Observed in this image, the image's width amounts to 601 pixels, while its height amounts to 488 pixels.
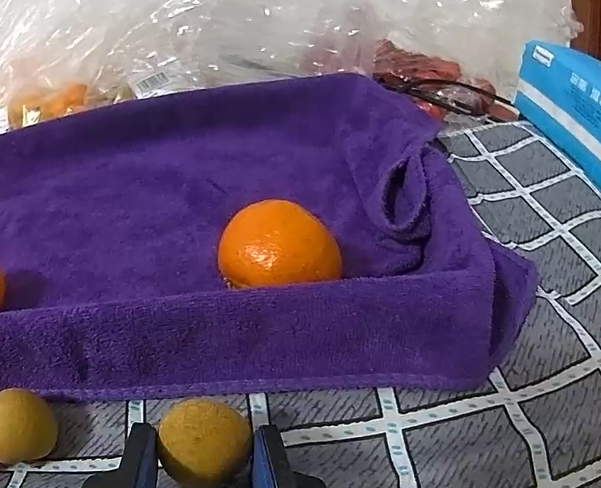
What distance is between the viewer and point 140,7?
32.2 centimetres

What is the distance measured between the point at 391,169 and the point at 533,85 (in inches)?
6.63

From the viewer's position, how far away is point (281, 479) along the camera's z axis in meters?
0.085

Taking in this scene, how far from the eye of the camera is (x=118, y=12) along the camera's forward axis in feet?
1.091

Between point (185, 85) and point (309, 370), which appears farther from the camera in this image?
point (185, 85)

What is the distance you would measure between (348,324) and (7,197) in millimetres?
256

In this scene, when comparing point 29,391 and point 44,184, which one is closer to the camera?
point 29,391

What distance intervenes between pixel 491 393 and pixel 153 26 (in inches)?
12.97

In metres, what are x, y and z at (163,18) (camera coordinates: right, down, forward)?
(-0.094, -0.178, 0.310)

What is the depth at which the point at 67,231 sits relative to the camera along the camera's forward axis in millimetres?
223

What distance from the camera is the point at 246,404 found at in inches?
5.59

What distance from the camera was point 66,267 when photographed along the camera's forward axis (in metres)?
0.198

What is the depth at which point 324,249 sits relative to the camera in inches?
5.97

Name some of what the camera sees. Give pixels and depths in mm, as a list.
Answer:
- towel (160, 234): 215 mm
- yellowish fruit (204, 444): 101 mm

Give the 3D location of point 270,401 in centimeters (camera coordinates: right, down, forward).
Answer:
(-0.9, 5.1, 14.2)

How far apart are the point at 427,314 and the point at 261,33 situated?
0.248 meters

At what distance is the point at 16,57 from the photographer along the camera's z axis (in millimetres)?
329

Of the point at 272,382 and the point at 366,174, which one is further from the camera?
the point at 366,174
